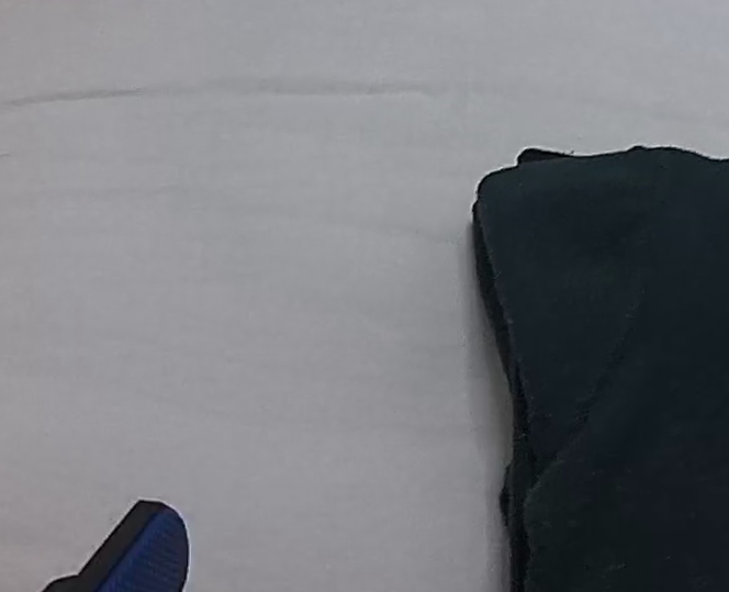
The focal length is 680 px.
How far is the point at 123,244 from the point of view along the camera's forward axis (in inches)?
12.43

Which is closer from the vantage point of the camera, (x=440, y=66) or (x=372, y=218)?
(x=372, y=218)

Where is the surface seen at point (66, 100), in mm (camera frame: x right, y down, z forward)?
(-212, -135, 425)

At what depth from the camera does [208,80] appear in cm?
41.1

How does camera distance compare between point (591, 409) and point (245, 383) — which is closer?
point (591, 409)

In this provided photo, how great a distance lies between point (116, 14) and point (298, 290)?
1.257 ft

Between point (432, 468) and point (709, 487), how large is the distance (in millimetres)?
92

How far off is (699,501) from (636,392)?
4.1cm

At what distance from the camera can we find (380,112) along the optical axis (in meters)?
0.366

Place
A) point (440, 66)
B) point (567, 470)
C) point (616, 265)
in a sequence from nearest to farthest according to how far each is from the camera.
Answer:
point (567, 470) → point (616, 265) → point (440, 66)

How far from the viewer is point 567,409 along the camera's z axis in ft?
0.644

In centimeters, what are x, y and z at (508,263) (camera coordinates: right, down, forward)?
(5.3, -1.2, 24.2)

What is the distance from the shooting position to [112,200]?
34.0 cm

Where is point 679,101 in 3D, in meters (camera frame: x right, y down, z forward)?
(0.184, -0.117, 0.357)

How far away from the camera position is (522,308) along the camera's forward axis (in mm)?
226

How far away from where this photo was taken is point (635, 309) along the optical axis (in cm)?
22.0

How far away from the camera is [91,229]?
32.6cm

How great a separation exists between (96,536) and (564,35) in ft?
1.310

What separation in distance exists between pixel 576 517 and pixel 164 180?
271mm

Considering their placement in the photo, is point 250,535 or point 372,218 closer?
point 250,535

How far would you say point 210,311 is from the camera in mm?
280

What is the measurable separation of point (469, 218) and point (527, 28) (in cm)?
19.9

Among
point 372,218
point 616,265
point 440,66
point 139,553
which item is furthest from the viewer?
point 440,66
